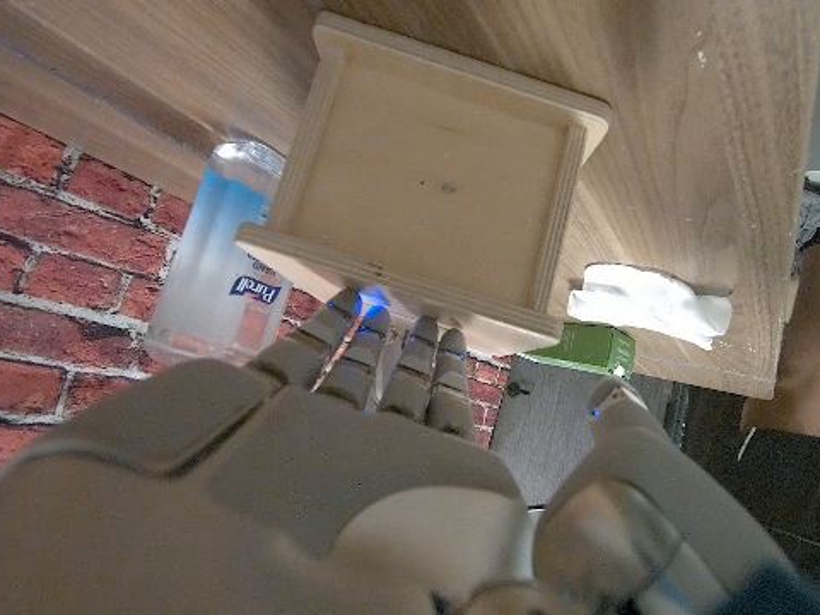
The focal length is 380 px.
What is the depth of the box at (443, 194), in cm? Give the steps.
Real span ≈ 11.1 cm
Endpoints: (295, 145), (562, 234)
Apparent span = √((562 − 295)² + (234 − 145)²) = 281 px
Depth = focal length × real span ÷ apparent span = 380 × 11.1 ÷ 281 = 15.0 cm
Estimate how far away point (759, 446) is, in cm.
86.3
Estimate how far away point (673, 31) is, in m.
0.14
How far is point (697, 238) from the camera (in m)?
0.27
